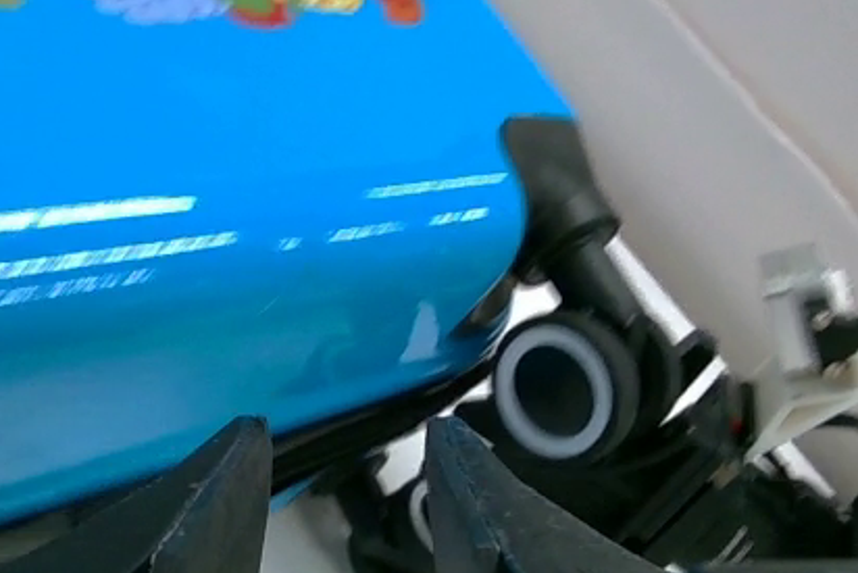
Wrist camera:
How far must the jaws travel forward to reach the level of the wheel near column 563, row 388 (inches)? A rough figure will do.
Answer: Estimated 3 inches.
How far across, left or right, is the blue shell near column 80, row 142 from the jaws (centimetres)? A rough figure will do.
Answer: Looks like 6 centimetres to the left.
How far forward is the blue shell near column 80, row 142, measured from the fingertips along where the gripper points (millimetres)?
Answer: I'd say 68 millimetres.
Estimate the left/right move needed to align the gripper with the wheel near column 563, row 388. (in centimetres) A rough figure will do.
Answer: For the wheel near column 563, row 388: 7 centimetres to the right.
